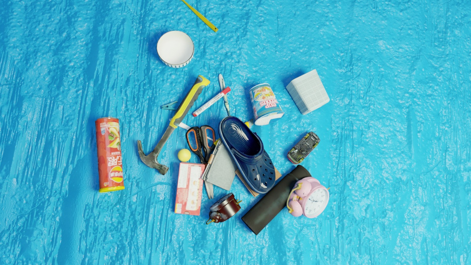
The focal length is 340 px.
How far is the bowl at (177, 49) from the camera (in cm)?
107.8
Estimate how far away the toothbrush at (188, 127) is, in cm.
105.9
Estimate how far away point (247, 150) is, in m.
0.935
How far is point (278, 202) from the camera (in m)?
0.983
